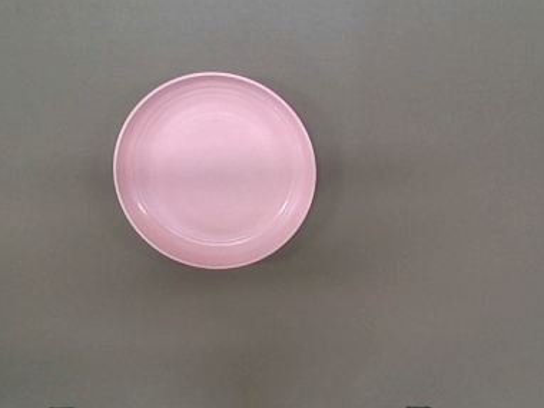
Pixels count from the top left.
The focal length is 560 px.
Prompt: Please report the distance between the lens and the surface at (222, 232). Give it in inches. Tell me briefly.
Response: The camera is separated from the surface at (222, 232) by 23.0 in.

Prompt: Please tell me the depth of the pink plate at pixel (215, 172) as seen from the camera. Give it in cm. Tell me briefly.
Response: From the viewpoint of this photo, the pink plate at pixel (215, 172) is 56.9 cm away.

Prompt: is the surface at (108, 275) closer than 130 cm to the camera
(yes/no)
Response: Yes

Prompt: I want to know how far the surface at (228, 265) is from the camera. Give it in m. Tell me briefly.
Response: In camera coordinates, the surface at (228, 265) has a depth of 0.574 m.

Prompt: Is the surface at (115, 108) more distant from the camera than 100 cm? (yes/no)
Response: No

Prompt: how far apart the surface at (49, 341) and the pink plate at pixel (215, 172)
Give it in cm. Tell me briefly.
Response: Straight-line distance, the surface at (49, 341) to the pink plate at pixel (215, 172): 27.4 cm.

